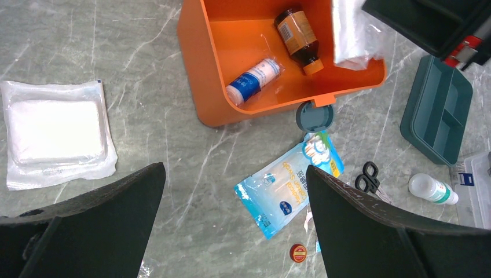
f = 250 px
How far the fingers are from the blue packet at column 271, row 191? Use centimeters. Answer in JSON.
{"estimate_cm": 21.9}
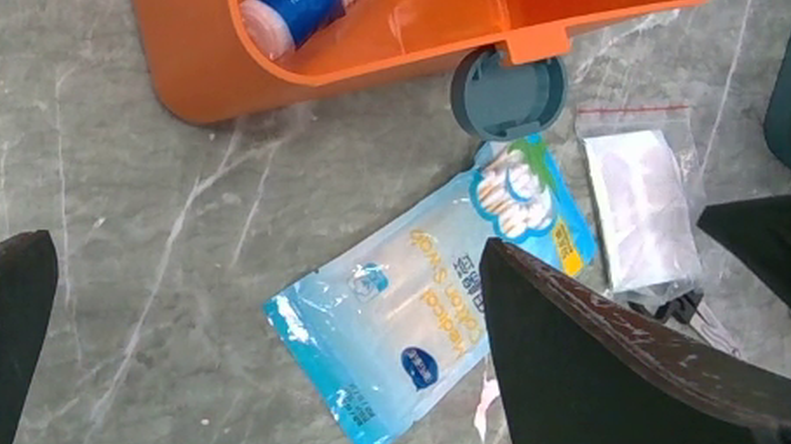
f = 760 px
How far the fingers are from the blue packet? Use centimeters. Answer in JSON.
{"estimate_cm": 21.9}
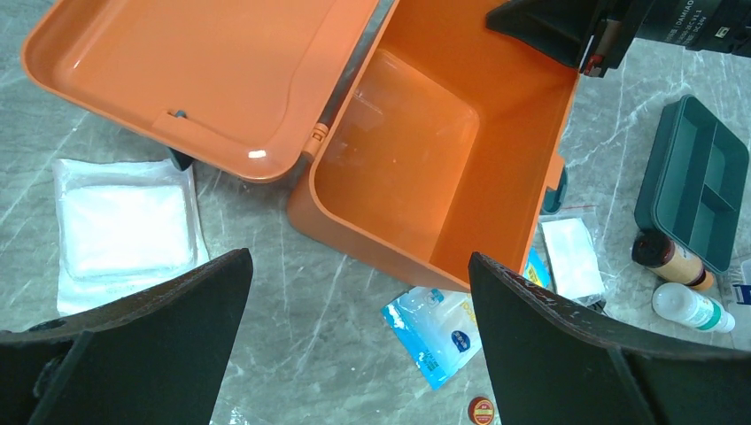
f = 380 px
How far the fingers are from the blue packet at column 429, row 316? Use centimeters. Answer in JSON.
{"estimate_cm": 23.3}
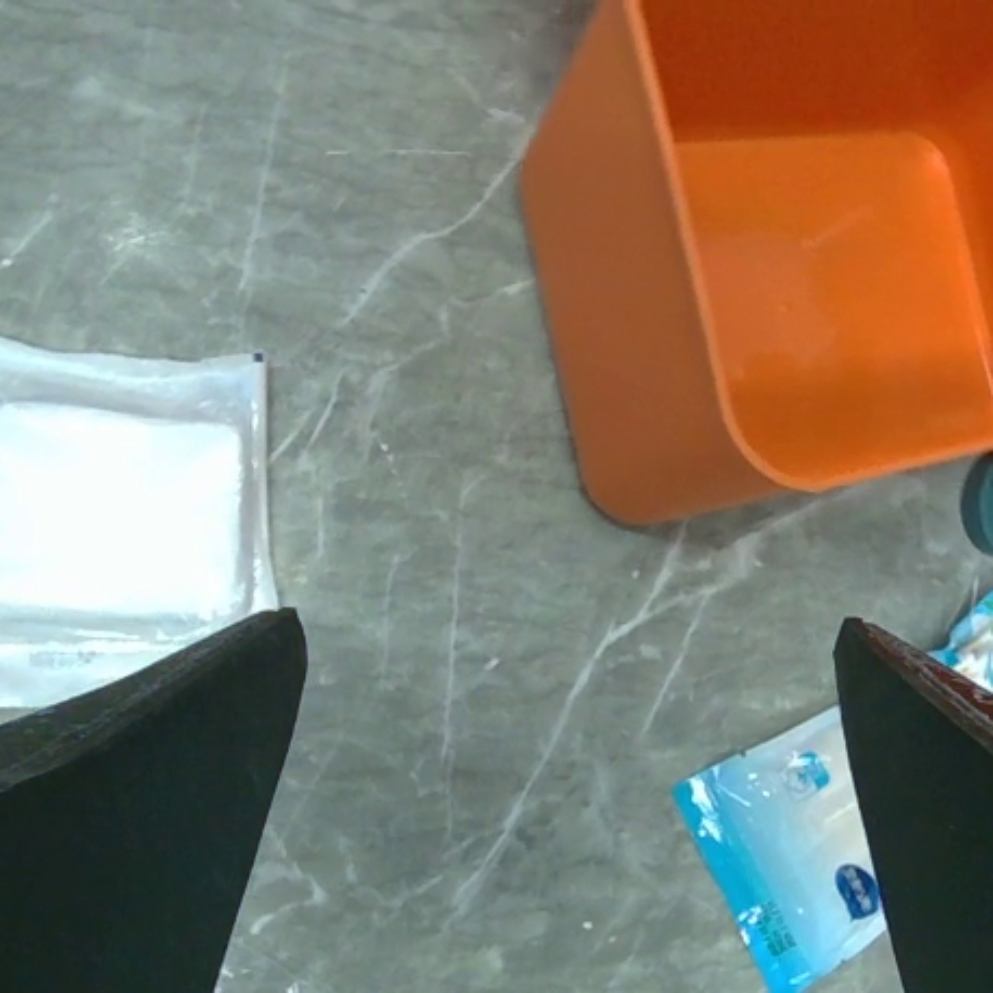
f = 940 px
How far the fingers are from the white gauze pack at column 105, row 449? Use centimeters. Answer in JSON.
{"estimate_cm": 19.6}
